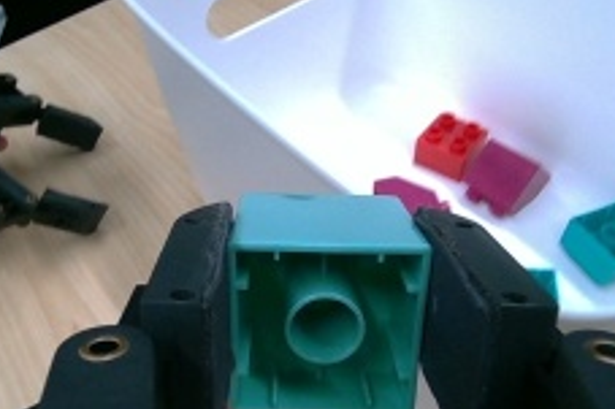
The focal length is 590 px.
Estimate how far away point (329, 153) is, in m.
0.383
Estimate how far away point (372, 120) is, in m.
0.394
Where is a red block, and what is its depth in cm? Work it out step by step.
Pixel: (453, 136)
Edge pixels: (419, 133), (472, 154)
Span in the image = √((472 - 419)² + (154 - 133)²) = 57 px
Physical span ≈ 3.3 cm
Distance = focal length · physical span / span in the image = 590 · 3.3 / 57 = 34.2 cm
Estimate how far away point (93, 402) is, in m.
0.063
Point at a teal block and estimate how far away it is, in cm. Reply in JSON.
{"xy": [608, 242], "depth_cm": 28.4}
